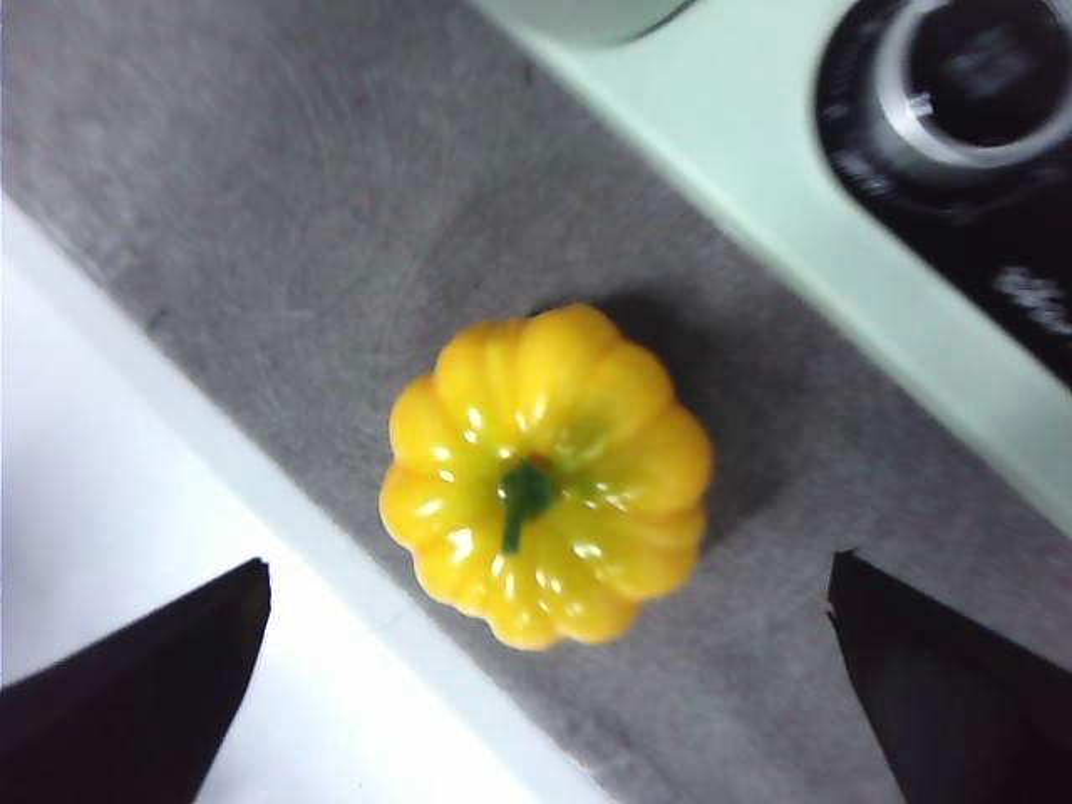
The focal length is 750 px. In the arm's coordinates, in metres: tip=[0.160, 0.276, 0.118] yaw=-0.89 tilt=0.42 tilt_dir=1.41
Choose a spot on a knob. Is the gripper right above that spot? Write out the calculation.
Knob: at (968, 82)
Where the gripper would land: (612, 521)
Error right in the image ~ 0.062 m
Error up in the image ~ 0.081 m
Image right, in the arm's axes = (cos(yaw), sin(yaw)) = (cos(-0.89), sin(-0.89)) = (0.629, -0.777)
Image up, in the arm's axes = (-sin(yaw), cos(yaw)) = (0.777, 0.629)
Move = error right * image right + error up * image up = 0.062 * (0.629, -0.777) + 0.081 * (0.777, 0.629) = (0.102, 0.003) m
Target = tip + move = (0.160, 0.276) + (0.102, 0.003) = (0.262, 0.279) m
Distance to move = sqrt(0.102**2 + 0.003**2) = 0.102 m
Lined up (within 0.02 m)? 0.102 >= 0.02, so no
